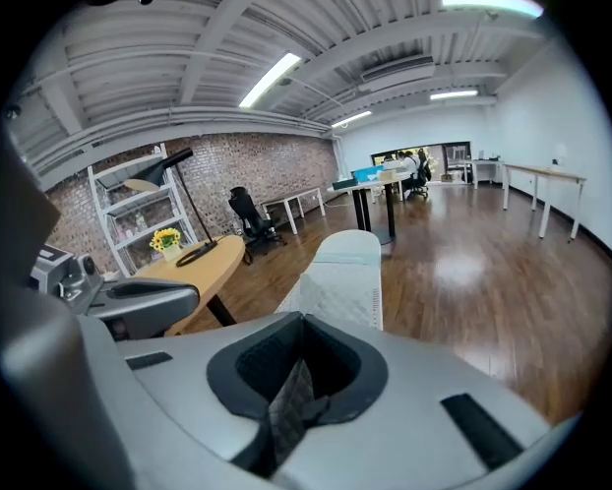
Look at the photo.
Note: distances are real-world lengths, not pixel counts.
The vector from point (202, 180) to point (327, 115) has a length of 4.590 meters.
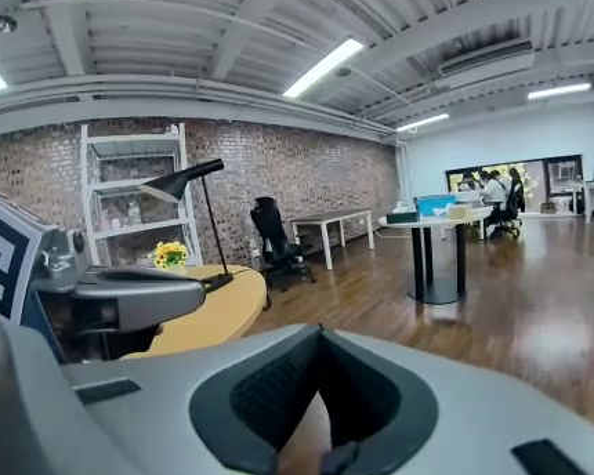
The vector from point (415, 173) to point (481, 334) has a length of 5.458 meters.
